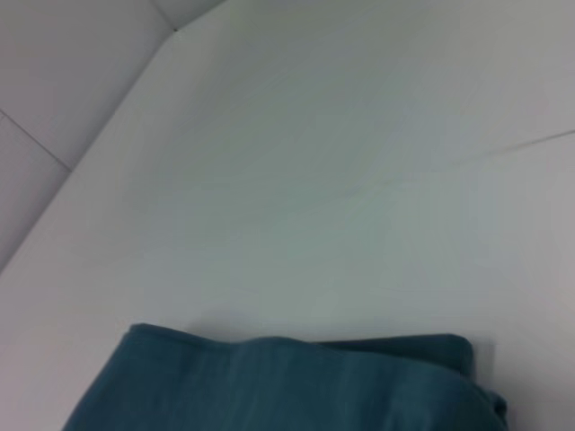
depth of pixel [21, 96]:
0.832 m
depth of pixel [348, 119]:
0.456 m
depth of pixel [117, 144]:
0.810 m
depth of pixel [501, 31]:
0.406 m
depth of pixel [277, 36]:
0.700 m
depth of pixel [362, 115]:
0.447 m
